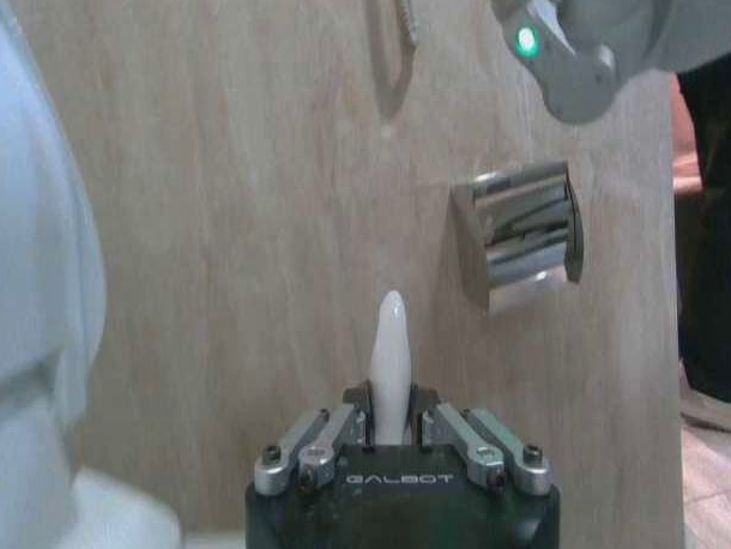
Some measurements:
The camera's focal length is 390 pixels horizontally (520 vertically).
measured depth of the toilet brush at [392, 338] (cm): 20.8
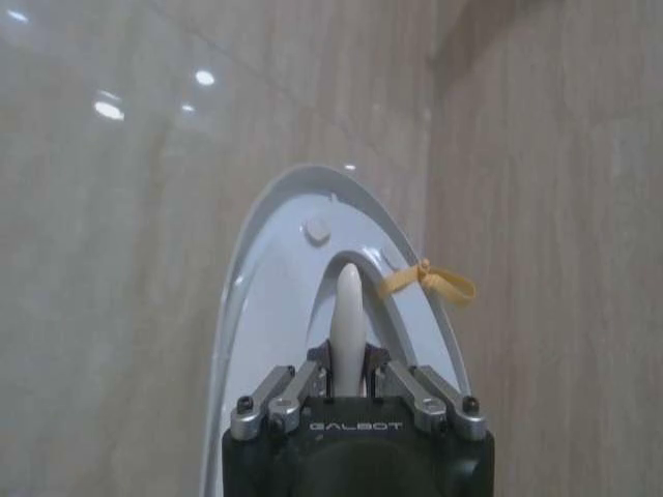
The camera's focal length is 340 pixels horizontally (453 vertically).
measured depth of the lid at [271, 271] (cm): 37.2
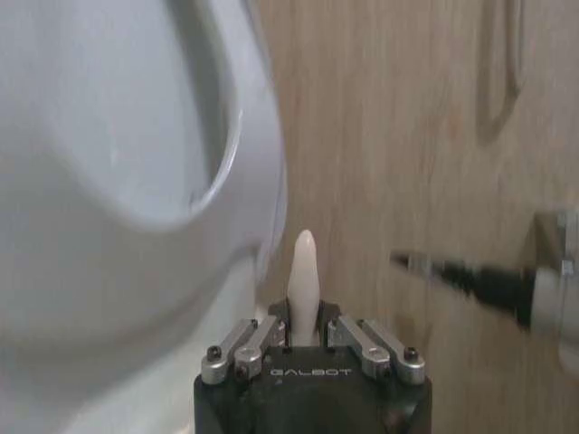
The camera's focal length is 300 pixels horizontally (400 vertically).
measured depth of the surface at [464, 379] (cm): 57.0
